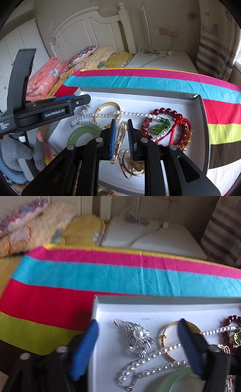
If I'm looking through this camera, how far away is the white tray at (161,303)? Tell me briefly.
17.5 cm.
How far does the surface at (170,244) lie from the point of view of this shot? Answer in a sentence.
The camera is 60.6 cm from the surface at (170,244).
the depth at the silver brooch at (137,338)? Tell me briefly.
Depth: 15.4 cm.
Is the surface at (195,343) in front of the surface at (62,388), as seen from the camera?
nope
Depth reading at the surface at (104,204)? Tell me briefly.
72.6 cm or so.
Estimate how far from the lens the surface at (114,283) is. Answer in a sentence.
The camera is 22.1 cm from the surface at (114,283).
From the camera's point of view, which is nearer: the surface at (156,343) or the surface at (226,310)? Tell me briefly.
Should be the surface at (156,343).
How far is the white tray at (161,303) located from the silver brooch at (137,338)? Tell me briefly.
Roughly 5.6 cm in a straight line.
